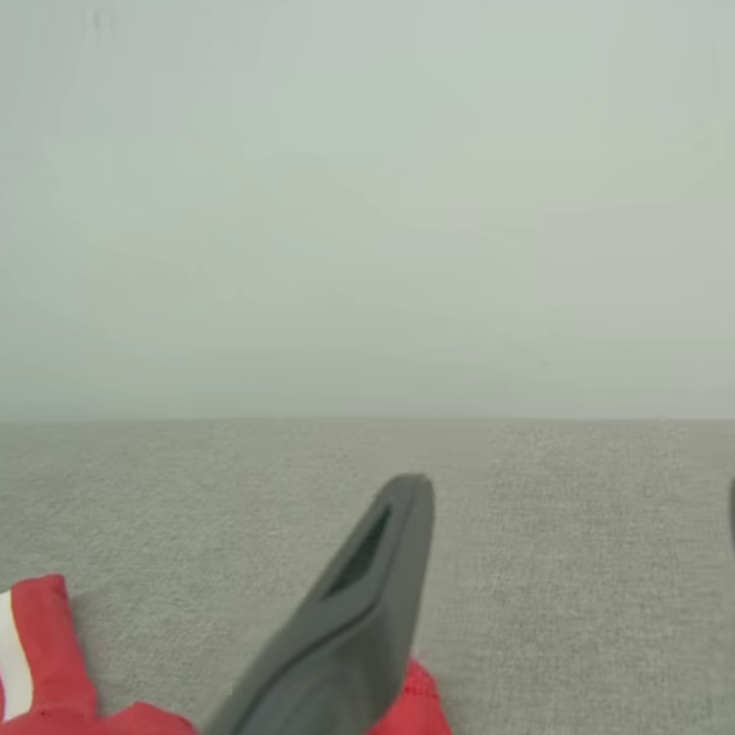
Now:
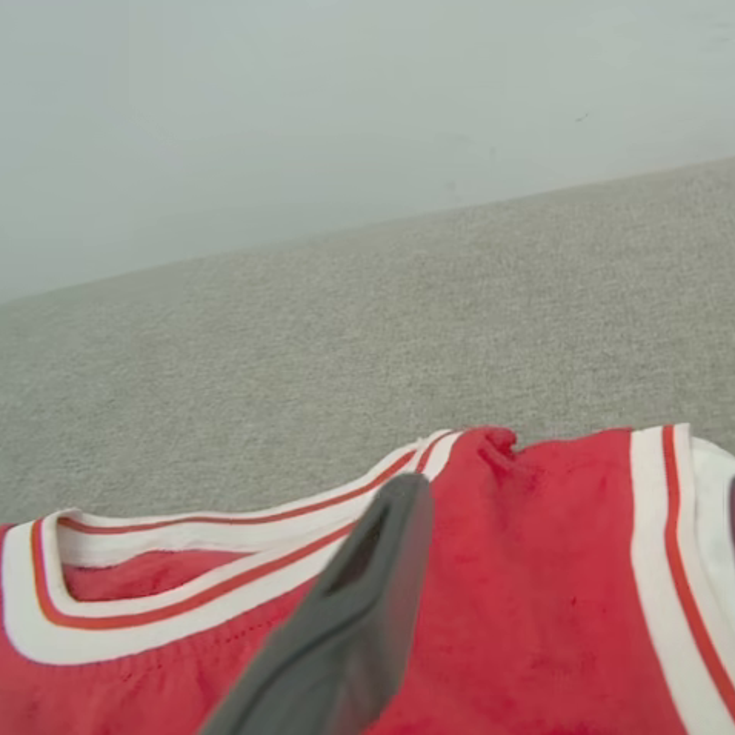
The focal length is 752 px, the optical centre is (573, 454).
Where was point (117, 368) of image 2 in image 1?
[223, 517]
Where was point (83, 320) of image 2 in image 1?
[190, 461]
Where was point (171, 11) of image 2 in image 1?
[314, 211]
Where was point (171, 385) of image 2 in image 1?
[273, 545]
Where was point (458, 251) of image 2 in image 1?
[529, 467]
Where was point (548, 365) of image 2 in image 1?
[603, 593]
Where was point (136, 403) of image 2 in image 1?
[240, 555]
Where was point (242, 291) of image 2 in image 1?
[337, 465]
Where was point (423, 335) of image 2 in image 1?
[497, 544]
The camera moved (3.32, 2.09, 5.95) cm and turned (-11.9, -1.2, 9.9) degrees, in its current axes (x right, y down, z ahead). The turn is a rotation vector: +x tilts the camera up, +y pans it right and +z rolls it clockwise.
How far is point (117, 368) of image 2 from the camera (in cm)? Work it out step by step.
In image 1: (223, 517)
Lens distortion: small
Corrected for the turn = (223, 517) rotated by (11.9, 1.2, -9.9) degrees = (246, 419)
Parallax in x = 246 - 117 = 129 px
Pixels from centre = 246 - 573 = -327 px
Depth = (focal length * move right - pixels from centre * move ahead) / parallax = (752 * 3.32 - (-327) * 5.95) / 129 = (2496.64 - (-1945.65)) / 129 = 4442.29 / 129 = 34.4 cm
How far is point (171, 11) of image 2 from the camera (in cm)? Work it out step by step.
In image 1: (314, 211)
Lens distortion: too large to triangulate
Depth by eye: about 48.6 cm
